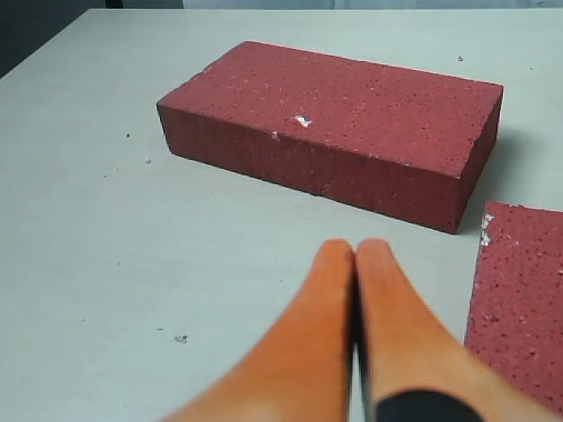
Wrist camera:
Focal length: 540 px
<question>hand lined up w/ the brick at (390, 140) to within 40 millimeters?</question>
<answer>no</answer>
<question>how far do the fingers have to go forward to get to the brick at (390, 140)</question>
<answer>about 9.4 inches</answer>
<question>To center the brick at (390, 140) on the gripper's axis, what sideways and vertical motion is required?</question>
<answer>right: 1.0 inches; down: 2.3 inches</answer>
